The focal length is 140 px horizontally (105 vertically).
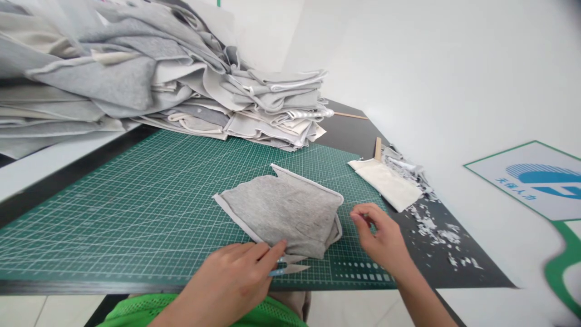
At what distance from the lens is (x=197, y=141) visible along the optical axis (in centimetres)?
33.8

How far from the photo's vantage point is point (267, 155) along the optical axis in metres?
0.381

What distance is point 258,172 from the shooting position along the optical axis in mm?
329

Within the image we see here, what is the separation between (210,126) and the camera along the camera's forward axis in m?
0.349

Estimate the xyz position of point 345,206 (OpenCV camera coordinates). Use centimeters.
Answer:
(13.9, 14.0, 33.1)

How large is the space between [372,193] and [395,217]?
0.091 m

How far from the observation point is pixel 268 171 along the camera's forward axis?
0.339m

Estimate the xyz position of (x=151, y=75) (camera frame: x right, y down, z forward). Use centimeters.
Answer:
(-25.2, -21.4, 25.8)

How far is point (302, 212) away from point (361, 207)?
4.25 inches

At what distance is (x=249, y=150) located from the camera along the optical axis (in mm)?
371

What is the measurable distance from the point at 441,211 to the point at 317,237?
20.06 inches

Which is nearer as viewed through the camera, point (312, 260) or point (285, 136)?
point (312, 260)

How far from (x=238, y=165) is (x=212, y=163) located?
0.179 ft

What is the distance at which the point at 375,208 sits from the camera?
249 mm

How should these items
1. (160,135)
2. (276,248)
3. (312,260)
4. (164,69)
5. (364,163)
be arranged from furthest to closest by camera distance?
(364,163) > (160,135) > (164,69) > (312,260) > (276,248)

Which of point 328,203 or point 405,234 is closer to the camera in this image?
point 328,203

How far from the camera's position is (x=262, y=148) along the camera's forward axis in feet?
1.302

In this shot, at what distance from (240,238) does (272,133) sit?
296 millimetres

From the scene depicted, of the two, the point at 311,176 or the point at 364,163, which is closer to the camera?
the point at 311,176

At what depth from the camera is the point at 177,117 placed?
1.075 ft

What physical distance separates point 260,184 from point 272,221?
101mm

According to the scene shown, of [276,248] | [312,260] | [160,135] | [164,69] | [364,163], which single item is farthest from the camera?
[364,163]

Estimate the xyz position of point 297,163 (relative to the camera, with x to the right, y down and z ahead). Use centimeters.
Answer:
(2.8, 0.5, 39.4)
